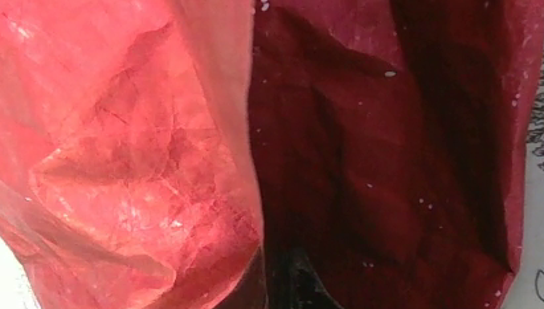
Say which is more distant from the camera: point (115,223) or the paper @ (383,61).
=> point (115,223)
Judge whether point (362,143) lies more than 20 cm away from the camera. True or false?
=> False.
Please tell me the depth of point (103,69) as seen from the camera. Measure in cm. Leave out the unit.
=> 13.9
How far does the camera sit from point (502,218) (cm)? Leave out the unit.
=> 10.4
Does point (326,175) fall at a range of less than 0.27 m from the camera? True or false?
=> True.
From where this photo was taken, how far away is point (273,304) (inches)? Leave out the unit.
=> 4.0
